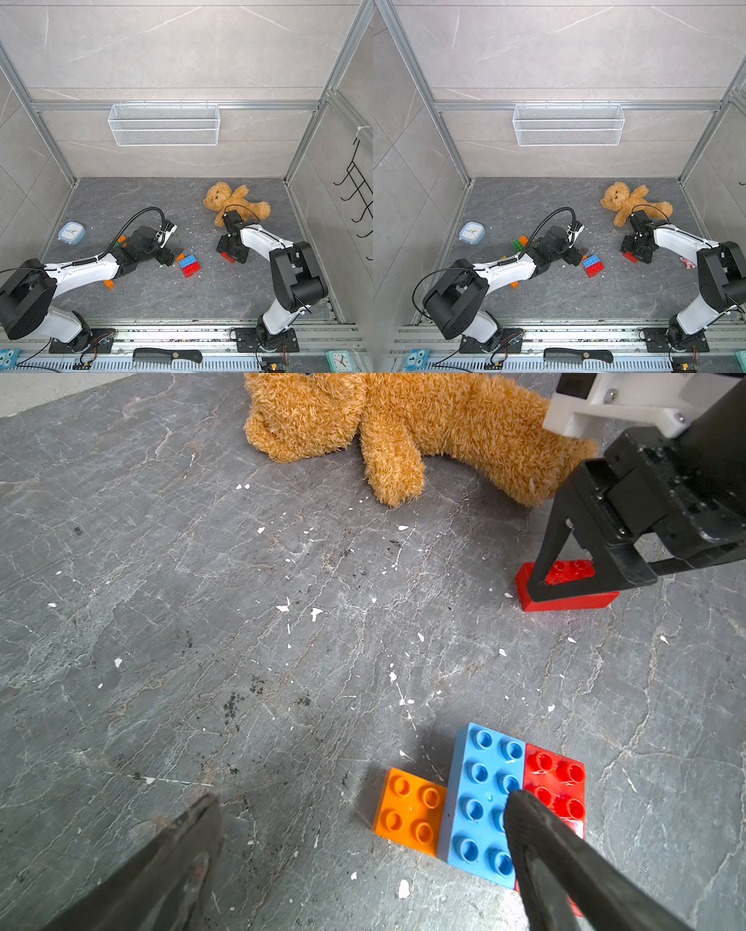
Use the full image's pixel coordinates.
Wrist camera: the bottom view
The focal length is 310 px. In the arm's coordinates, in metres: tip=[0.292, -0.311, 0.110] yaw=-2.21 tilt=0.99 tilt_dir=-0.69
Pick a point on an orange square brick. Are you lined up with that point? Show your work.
Orange square brick: at (409, 812)
Where the gripper would land if it went straight down: (355, 822)
Error right in the picture ≈ 0.028 m
Error up in the picture ≈ 0.004 m
Picture right, in the arm's axes = (cos(yaw), sin(yaw)) = (cos(-2.21), sin(-2.21)) = (-0.597, -0.803)
Picture up, in the arm's axes = (-sin(yaw), cos(yaw)) = (0.803, -0.597)
Move = error right * picture right + error up * picture up = 0.028 * (-0.597, -0.803) + 0.004 * (0.803, -0.597) = (-0.014, -0.025) m
New position = tip + move = (0.292, -0.311) + (-0.014, -0.025) = (0.278, -0.336) m
Distance to move = sqrt((-0.014)^2 + (-0.025)^2) = 0.029 m
Lined up (within 0.02 m)? 0.029 >= 0.02, so no
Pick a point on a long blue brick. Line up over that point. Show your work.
Long blue brick: at (476, 799)
Where the gripper would land if it went straight down: (355, 822)
Error right in the picture ≈ 0.058 m
Error up in the picture ≈ 0.009 m
Picture right, in the arm's axes = (cos(yaw), sin(yaw)) = (cos(-2.21), sin(-2.21)) = (-0.597, -0.803)
Picture up, in the arm's axes = (-sin(yaw), cos(yaw)) = (0.803, -0.597)
Move = error right * picture right + error up * picture up = 0.058 * (-0.597, -0.803) + 0.009 * (0.803, -0.597) = (-0.027, -0.052) m
New position = tip + move = (0.292, -0.311) + (-0.027, -0.052) = (0.265, -0.363) m
Distance to move = sqrt((-0.027)^2 + (-0.052)^2) = 0.059 m
Lined up before the move (within 0.02 m)? 0.059 >= 0.02, so no
